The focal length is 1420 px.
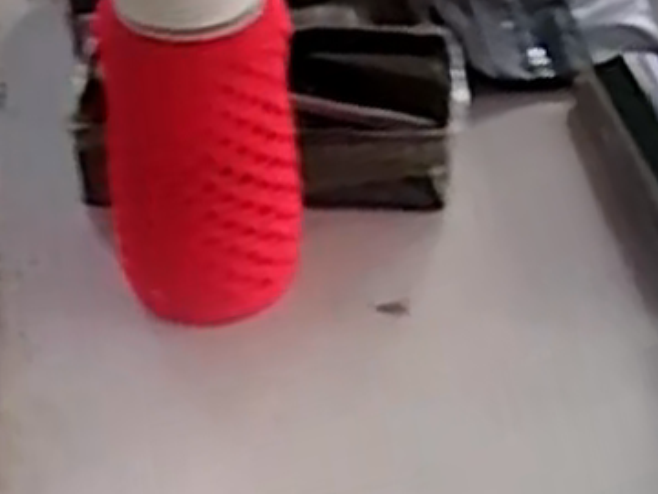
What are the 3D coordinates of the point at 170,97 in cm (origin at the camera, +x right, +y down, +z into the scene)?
(-7.5, -7.1, 67.0)

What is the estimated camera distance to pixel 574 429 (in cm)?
70.6

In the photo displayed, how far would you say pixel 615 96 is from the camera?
87.3cm

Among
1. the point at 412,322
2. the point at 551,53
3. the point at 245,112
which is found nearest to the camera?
the point at 245,112

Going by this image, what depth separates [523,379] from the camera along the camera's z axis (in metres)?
0.732

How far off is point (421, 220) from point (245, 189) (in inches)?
6.05

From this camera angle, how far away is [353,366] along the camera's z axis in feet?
2.441

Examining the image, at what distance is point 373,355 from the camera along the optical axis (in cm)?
75.0

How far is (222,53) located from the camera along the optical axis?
26.00 inches

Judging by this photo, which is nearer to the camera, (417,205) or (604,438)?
(604,438)

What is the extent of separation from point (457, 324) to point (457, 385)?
42mm

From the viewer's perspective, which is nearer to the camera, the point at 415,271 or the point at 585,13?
the point at 415,271

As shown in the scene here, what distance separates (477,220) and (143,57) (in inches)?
9.88

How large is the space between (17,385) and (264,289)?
0.137m

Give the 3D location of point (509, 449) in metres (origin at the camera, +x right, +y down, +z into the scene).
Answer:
(0.088, 0.098, 0.699)

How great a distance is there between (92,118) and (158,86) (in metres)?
0.159

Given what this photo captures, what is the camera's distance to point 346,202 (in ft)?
2.707

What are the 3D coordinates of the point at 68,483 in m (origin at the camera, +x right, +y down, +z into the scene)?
(-0.124, 0.113, 0.683)

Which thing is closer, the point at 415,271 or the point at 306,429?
the point at 306,429

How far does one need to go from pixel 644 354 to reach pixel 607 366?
0.068ft

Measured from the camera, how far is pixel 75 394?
71.9 centimetres

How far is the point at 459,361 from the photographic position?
748mm

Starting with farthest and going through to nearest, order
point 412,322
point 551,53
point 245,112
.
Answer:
point 551,53
point 412,322
point 245,112
